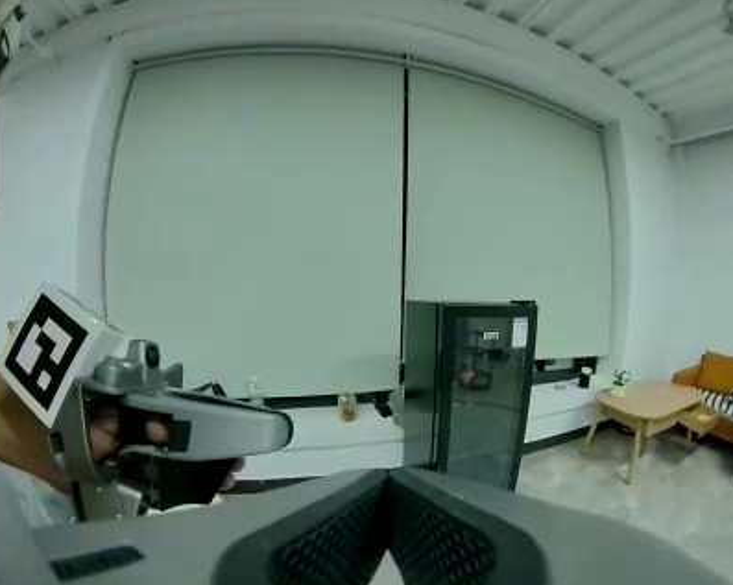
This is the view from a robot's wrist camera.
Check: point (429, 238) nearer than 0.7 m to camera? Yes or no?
no
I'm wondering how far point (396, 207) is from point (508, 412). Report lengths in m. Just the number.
1.18
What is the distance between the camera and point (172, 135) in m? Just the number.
1.35
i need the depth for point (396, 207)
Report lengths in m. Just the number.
1.54
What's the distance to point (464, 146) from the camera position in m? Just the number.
1.60
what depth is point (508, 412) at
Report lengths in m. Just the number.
0.88
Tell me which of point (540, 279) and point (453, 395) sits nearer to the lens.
point (453, 395)
